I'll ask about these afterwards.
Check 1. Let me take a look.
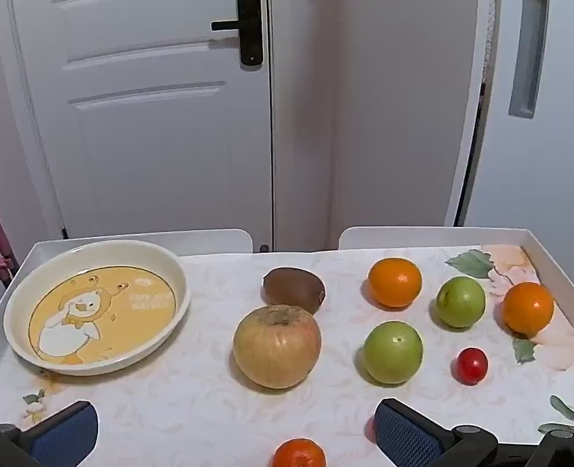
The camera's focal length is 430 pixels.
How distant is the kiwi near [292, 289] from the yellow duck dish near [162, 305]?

I get 0.138 meters.

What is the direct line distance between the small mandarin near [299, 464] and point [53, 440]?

Just about 0.209 meters.

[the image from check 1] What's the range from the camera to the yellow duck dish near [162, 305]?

Close to 0.434 meters.

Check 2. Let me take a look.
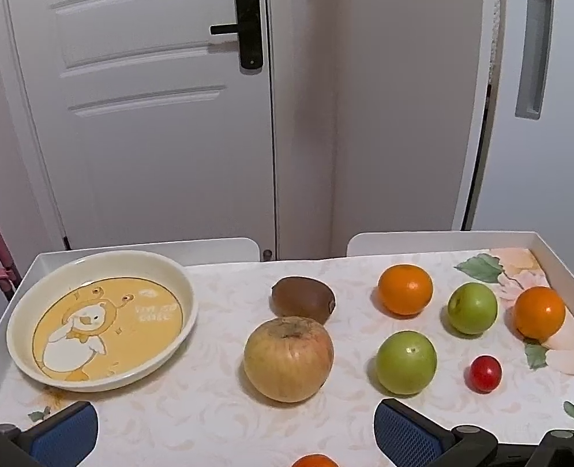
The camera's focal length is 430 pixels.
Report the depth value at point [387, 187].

Point [387, 187] sits about 0.904 meters away.

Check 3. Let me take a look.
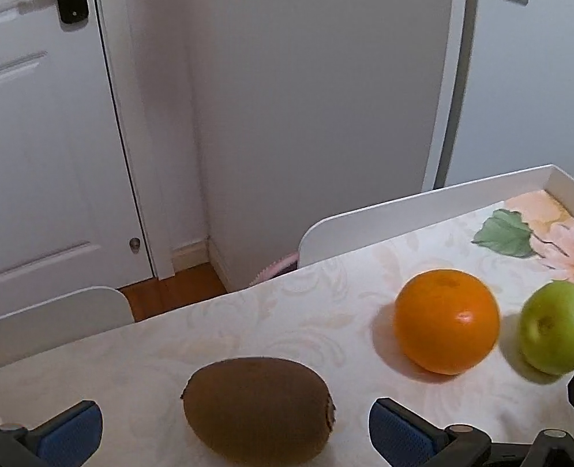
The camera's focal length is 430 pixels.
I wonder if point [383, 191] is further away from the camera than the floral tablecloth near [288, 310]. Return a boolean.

true

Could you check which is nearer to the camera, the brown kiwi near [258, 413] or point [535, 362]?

The brown kiwi near [258, 413], by the look of it.

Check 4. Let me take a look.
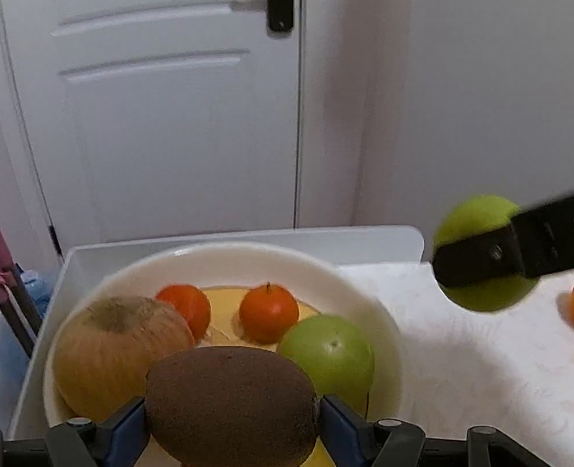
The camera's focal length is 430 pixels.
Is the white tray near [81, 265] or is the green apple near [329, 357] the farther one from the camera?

the white tray

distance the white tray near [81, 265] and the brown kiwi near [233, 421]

approx 0.215 meters

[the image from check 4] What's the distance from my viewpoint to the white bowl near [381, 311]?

Maybe 0.257 meters.

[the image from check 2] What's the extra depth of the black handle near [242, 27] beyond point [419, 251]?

That's about 0.608 meters.

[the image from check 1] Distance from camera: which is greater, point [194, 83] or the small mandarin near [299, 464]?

The farther one is point [194, 83].

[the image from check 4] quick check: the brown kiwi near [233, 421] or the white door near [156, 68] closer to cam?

Looks like the brown kiwi.

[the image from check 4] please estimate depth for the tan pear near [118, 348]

Close to 0.174 meters.

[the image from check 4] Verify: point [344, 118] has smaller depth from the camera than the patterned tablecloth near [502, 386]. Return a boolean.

false

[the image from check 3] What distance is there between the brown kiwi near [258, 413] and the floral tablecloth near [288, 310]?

Roughly 0.089 meters in a straight line.

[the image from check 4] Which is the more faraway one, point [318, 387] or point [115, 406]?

Point [318, 387], it's more distant.

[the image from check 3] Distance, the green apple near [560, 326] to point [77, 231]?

Straight line: 1.176 meters.

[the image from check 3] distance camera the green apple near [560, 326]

It's roughly 0.194 meters from the lens.

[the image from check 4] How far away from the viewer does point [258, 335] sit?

0.259 meters, roughly.

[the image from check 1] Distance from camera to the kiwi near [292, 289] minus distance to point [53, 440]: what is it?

Depth difference is 0.328 meters.

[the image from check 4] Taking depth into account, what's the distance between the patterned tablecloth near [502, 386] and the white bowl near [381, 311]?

They're about 0.103 meters apart.

